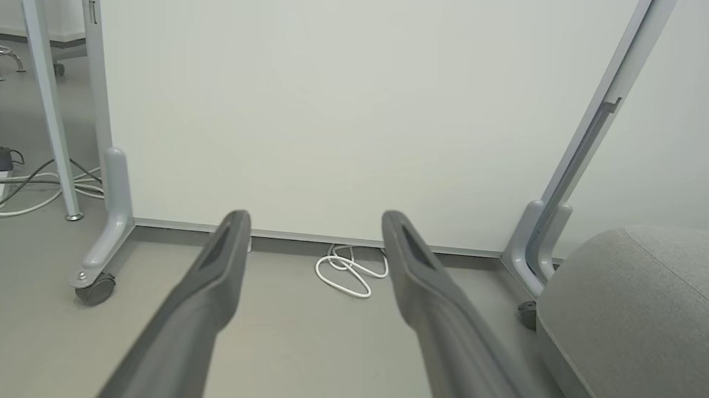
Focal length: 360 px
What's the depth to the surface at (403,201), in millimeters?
819

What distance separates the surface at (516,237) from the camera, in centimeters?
91.8

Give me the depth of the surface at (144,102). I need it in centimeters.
62.9

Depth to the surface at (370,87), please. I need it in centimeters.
67.6

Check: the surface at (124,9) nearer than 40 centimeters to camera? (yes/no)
No.

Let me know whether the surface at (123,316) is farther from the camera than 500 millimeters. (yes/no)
Yes.

